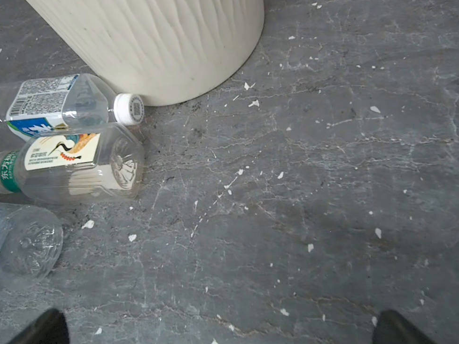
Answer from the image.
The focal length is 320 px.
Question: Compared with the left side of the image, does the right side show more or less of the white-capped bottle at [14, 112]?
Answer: Less.

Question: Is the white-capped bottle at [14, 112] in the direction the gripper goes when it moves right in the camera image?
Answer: No.

